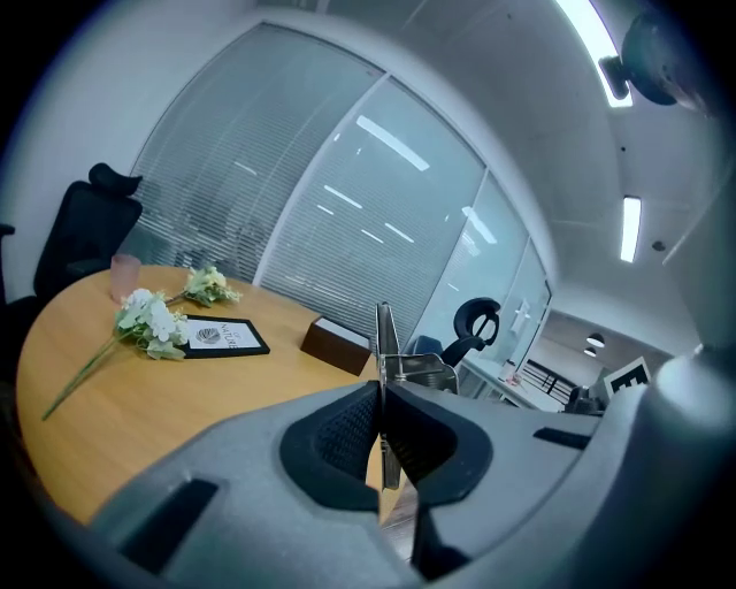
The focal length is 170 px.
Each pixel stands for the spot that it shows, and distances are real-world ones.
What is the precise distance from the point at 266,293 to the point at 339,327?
17.92 inches

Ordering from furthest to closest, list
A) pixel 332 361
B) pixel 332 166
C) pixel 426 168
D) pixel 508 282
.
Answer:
pixel 508 282 > pixel 426 168 > pixel 332 166 > pixel 332 361

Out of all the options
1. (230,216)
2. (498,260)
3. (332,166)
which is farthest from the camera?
(498,260)

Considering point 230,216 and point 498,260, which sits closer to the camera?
point 230,216

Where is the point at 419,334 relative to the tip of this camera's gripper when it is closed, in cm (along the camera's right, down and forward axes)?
(35.0, 25.0, 116.8)

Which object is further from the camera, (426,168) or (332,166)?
(426,168)

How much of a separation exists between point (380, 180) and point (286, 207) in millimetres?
542

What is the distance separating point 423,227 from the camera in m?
1.077

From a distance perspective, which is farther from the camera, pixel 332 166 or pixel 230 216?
pixel 332 166

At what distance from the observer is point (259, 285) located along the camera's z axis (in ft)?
2.654

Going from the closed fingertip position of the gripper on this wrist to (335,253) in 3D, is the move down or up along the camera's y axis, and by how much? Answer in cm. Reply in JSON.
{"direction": "up", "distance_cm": 27.7}

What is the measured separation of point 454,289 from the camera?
1.310 metres

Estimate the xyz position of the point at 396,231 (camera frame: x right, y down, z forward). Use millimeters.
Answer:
(146, -382, 1015)

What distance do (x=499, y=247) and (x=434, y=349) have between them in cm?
116.4

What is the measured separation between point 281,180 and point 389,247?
707 millimetres

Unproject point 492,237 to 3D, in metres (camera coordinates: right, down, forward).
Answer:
(1.103, -0.522, 1.361)

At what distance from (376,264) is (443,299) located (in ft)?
2.062

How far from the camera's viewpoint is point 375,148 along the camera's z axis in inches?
33.10

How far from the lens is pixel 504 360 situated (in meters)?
2.099

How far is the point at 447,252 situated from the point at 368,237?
0.624 m

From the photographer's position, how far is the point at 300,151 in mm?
721

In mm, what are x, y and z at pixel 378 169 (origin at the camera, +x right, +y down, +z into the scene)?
(39, -727, 882)

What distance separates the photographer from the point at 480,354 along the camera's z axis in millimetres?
1721

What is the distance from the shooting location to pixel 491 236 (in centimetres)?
135.4

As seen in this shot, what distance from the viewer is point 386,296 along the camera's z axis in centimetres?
110.0

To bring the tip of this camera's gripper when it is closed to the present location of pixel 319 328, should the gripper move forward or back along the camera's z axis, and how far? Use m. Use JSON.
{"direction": "forward", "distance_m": 0.374}

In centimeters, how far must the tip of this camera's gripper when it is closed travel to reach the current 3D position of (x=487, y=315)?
63.1
